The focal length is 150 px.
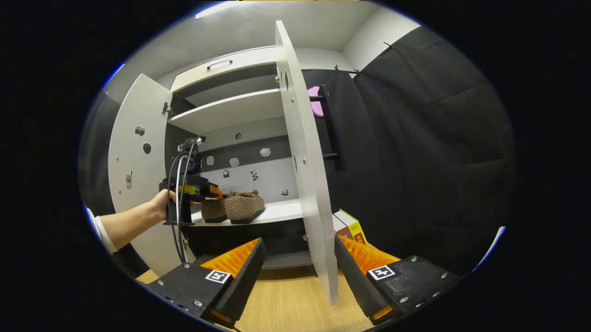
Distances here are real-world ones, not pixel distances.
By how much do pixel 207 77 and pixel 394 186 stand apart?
1.171 m

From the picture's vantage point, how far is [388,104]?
723mm

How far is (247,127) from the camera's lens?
27.34 inches

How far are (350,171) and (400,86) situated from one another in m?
0.704

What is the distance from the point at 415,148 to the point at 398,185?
0.278m

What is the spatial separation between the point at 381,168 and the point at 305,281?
0.852 meters

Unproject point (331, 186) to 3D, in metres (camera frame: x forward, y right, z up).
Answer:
(0.844, 0.208, -0.113)

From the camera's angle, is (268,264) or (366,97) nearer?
(268,264)

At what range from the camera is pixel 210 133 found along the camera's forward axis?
26.76 inches

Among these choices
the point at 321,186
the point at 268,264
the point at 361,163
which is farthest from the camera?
the point at 361,163

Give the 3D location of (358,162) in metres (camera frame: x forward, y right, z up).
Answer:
(0.861, 0.384, 0.050)

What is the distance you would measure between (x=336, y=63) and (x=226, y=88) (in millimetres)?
1688

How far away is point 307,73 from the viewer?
0.902 metres

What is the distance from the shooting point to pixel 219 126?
0.634 metres

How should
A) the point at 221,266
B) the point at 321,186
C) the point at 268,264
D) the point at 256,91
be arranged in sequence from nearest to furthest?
the point at 221,266 < the point at 321,186 < the point at 268,264 < the point at 256,91

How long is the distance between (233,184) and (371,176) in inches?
32.11

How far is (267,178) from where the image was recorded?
2.269 ft

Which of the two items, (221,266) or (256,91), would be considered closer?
(221,266)

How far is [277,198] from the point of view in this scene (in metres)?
0.690

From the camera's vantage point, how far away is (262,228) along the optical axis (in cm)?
64.7

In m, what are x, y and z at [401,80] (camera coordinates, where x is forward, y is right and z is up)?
(0.536, 0.621, 0.599)

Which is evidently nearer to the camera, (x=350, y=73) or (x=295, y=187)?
(x=295, y=187)

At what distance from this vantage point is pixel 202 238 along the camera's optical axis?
499 mm
